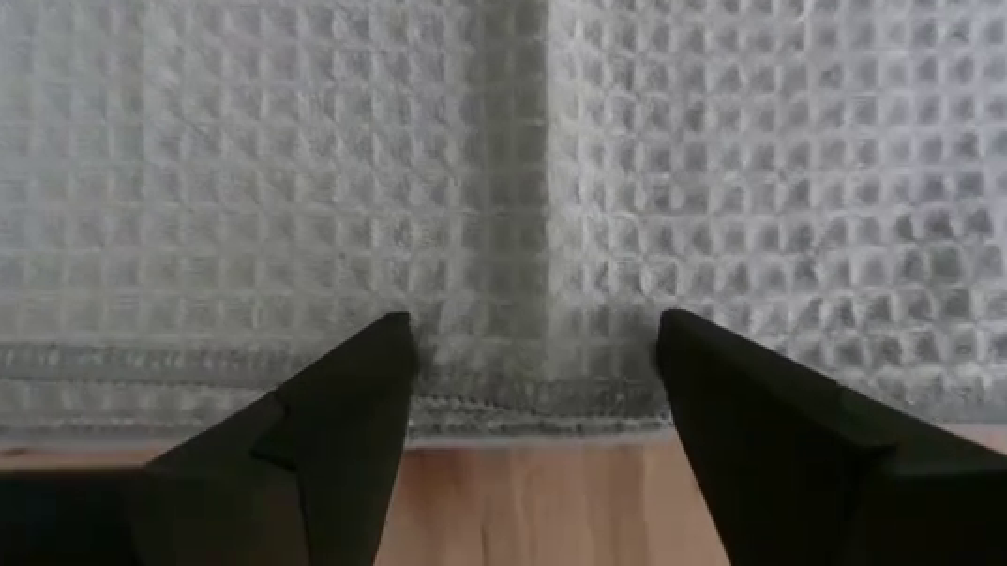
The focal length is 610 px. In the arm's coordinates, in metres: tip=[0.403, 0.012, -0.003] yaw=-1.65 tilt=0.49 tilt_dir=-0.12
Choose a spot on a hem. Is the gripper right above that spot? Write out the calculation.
Hem: at (495, 396)
Spot straight below the gripper: (546, 336)
Error right in the image ≈ -0.009 m
Error up in the image ≈ -0.011 m
Image right, in the arm's axes = (cos(yaw), sin(yaw)) = (cos(-1.65), sin(-1.65)) = (-0.079, -0.997)
Image up, in the arm's axes = (-sin(yaw), cos(yaw)) = (0.997, -0.079)
Move = error right × image right + error up × image up = -0.009 × (-0.079, -0.997) + (-0.011) × (0.997, -0.079) = (-0.010, 0.010) m
Goal = tip + move = (0.403, 0.012) + (-0.010, 0.010) = (0.393, 0.022) m
Length of the move = √((-0.010)² + 0.010²) = 0.014 m
Lined up (within 0.02 m)? 0.014 < 0.02, so yes
